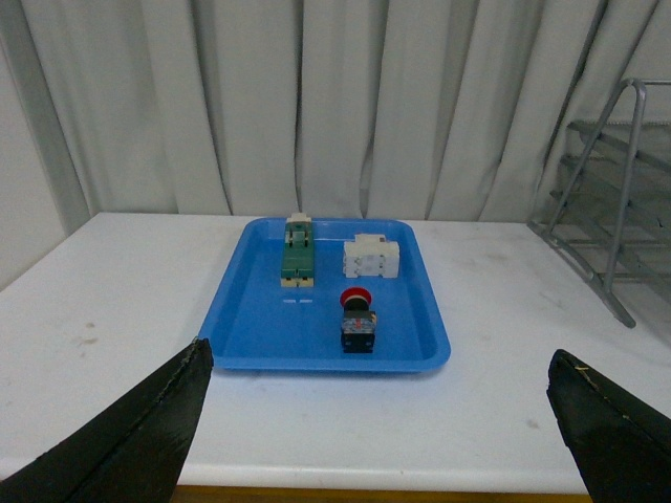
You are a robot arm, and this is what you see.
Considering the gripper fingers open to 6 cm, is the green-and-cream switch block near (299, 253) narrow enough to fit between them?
yes
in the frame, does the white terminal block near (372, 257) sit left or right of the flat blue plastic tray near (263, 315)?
right
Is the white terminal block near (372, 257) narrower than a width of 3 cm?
no
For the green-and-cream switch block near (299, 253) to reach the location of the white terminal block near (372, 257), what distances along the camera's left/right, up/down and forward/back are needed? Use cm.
10.1 cm right, then 0.6 cm down, then 0.9 cm back
